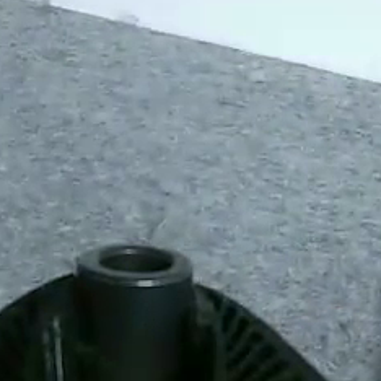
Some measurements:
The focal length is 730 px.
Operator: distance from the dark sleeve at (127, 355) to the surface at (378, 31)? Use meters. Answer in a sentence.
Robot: A straight line from the dark sleeve at (127, 355) to the surface at (378, 31) would be 0.363 meters long.
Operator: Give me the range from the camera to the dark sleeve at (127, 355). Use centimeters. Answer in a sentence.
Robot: The distance from the camera to the dark sleeve at (127, 355) is 11.7 centimeters.
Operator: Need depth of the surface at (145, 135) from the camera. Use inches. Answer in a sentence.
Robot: From the viewpoint of this photo, the surface at (145, 135) is 14.7 inches away.
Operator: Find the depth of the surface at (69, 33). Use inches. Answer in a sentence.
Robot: Looking through the camera, the surface at (69, 33) is about 18.0 inches away.
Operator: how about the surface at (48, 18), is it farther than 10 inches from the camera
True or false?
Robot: True
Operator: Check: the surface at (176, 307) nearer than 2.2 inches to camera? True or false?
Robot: False
